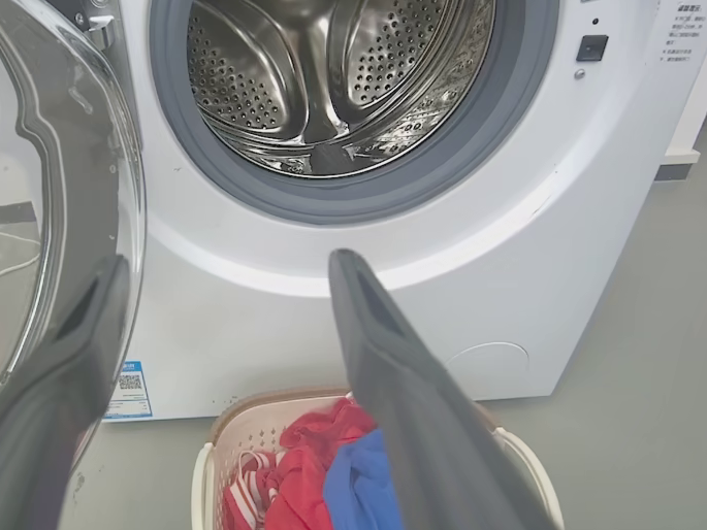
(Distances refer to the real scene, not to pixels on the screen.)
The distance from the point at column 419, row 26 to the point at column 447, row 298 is 0.405 m.
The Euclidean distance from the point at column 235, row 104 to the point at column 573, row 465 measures 0.697 m.
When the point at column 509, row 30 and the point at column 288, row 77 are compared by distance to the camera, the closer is the point at column 509, row 30.
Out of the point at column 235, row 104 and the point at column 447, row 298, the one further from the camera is the point at column 235, row 104.
